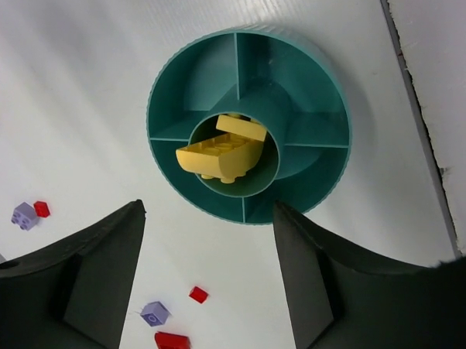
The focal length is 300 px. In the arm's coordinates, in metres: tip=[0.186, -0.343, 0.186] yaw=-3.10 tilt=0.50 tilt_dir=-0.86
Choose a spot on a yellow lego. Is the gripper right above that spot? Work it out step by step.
Yellow lego: pixel (224, 156)
Spot straight below the gripper: (232, 170)
Gap right in the picture ≈ -0.005 m
Gap up in the picture ≈ 0.009 m
Picture right, in the arm's axes = (cos(yaw), sin(yaw)) = (cos(-3.10), sin(-3.10)) = (-0.999, -0.042)
Picture up, in the arm's axes = (-sin(yaw), cos(yaw)) = (0.042, -0.999)
Move = gap right · picture right + gap up · picture up = -0.005 · (-0.999, -0.042) + 0.009 · (0.042, -0.999) = (0.005, -0.009) m
Target = tip + move = (0.186, -0.343) + (0.005, -0.009) = (0.191, -0.352) m
Distance to move = √(0.005² + (-0.009)²) = 0.010 m
Lined up (within 0.02 m)? 0.010 < 0.02, so yes
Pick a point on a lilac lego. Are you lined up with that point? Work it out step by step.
Lilac lego: pixel (25, 217)
Spot straight below the gripper: (232, 170)
Gap right in the picture ≈ -0.361 m
Gap up in the picture ≈ -0.189 m
Picture right, in the arm's axes = (cos(yaw), sin(yaw)) = (cos(-3.10), sin(-3.10)) = (-0.999, -0.042)
Picture up, in the arm's axes = (-sin(yaw), cos(yaw)) = (0.042, -0.999)
Move = gap right · picture right + gap up · picture up = -0.361 · (-0.999, -0.042) + (-0.189) · (0.042, -0.999) = (0.353, 0.204) m
Target = tip + move = (0.186, -0.343) + (0.353, 0.204) = (0.539, -0.139) m
Distance to move = √(0.353² + 0.204²) = 0.408 m
Lined up (within 0.02 m)? 0.408 ≥ 0.02, so no
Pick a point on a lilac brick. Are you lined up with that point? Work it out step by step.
Lilac brick: pixel (155, 313)
Spot straight below the gripper: (232, 170)
Gap right in the picture ≈ -0.164 m
Gap up in the picture ≈ -0.347 m
Picture right, in the arm's axes = (cos(yaw), sin(yaw)) = (cos(-3.10), sin(-3.10)) = (-0.999, -0.042)
Picture up, in the arm's axes = (-sin(yaw), cos(yaw)) = (0.042, -0.999)
Move = gap right · picture right + gap up · picture up = -0.164 · (-0.999, -0.042) + (-0.347) · (0.042, -0.999) = (0.149, 0.354) m
Target = tip + move = (0.186, -0.343) + (0.149, 0.354) = (0.335, 0.011) m
Distance to move = √(0.149² + 0.354²) = 0.384 m
Lined up (within 0.02 m)? 0.384 ≥ 0.02, so no
